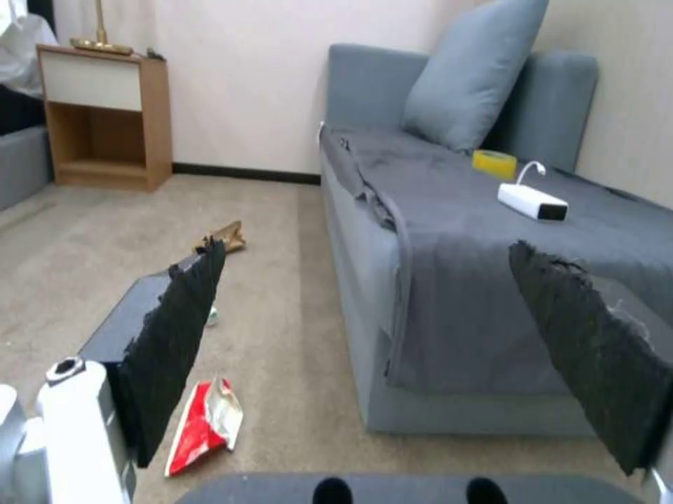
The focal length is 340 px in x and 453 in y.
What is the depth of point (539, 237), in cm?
54.8
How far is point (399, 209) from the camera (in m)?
0.556
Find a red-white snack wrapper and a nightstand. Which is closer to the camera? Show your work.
Red-white snack wrapper: at (211, 418), depth: about 56.5 cm
Nightstand: at (106, 100), depth: about 145.9 cm
Depths: 56.5 < 145.9
Answer: red-white snack wrapper
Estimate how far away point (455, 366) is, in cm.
51.0
